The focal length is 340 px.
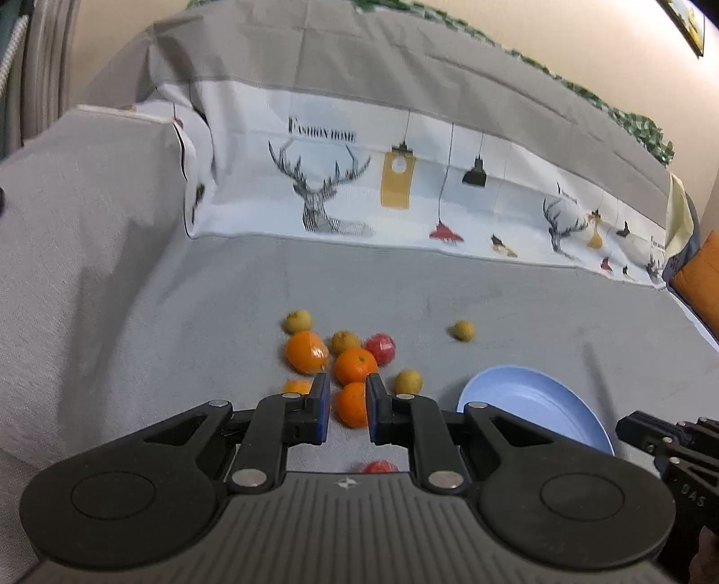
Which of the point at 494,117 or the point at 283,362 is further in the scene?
the point at 494,117

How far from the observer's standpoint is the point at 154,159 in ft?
0.921

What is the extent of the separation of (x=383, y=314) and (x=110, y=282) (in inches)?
11.71

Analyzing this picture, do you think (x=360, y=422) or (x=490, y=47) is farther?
(x=490, y=47)

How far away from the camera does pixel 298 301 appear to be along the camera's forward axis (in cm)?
37.9

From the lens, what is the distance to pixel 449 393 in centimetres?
32.0

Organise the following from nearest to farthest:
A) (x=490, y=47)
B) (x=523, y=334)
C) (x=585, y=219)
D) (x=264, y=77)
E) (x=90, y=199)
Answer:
(x=90, y=199)
(x=523, y=334)
(x=264, y=77)
(x=490, y=47)
(x=585, y=219)

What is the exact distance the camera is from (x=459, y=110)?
0.563 m

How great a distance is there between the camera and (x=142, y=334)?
266 millimetres

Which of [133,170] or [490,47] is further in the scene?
[490,47]

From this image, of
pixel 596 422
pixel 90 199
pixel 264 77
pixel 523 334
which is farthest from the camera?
pixel 264 77

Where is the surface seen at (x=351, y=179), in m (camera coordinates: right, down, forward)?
(-0.001, -0.222, 0.590)

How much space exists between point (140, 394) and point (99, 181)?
0.173 meters

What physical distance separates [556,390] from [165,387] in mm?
395

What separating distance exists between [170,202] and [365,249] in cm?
29.5

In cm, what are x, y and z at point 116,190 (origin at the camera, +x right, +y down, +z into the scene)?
(-18.6, -8.7, 20.7)

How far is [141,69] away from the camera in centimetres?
41.7

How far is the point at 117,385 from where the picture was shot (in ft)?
0.694

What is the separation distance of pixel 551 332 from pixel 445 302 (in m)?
0.186

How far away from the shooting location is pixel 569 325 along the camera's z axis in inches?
18.86

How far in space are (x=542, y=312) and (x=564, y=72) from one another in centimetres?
77.4

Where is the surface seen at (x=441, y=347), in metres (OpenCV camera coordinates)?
(0.103, 0.055, 0.375)

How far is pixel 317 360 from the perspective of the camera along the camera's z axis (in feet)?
0.944
